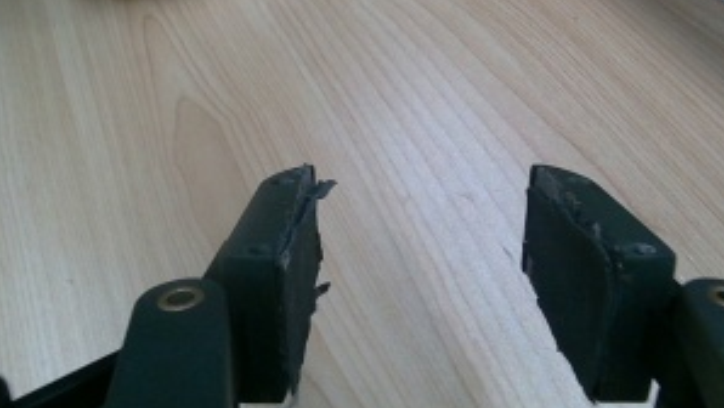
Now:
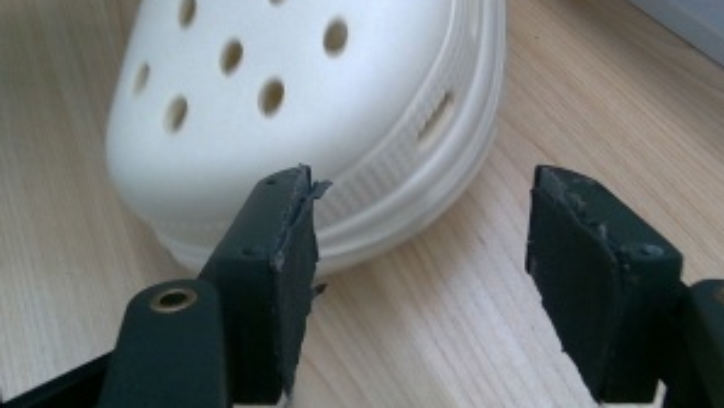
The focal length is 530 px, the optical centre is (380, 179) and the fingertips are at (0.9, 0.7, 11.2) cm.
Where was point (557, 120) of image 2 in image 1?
[597, 114]
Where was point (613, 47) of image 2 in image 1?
[664, 29]
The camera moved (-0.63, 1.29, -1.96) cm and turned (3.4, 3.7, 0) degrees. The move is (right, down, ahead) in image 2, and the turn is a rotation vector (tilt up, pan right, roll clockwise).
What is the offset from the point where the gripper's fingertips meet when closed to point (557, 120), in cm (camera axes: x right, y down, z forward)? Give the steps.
Same point in image 1: (597, 114)
Lens distortion: small
Corrected for the turn = (597, 114) rotated by (-3.4, -3.7, 0) degrees = (557, 147)
Shift in y = 147 - 120 = 27 px
Pixels from centre = 147 - 179 = -32 px
Depth = (focal length × move down - pixels from centre × move ahead) / shift = (530 × 1.29 - (-32) × (-1.96)) / 27 = (683.7 - 62.72) / 27 = 620.98 / 27 = 23.0 cm
Right of the camera = (x - centre x) × depth / focal length = (557 - 380) × 23.0 / 530 = 7.7 cm
Down from the camera = (y - centre y) × depth / focal length = (120 - 179) × 23.0 / 530 = -2.6 cm
Offset = (right, down, depth) - fingertips = (7.7, -2.6, 23.0) - (0.9, 0.7, 11.2) = (6.8, -3.3, 11.8) cm
Between the fingers? no
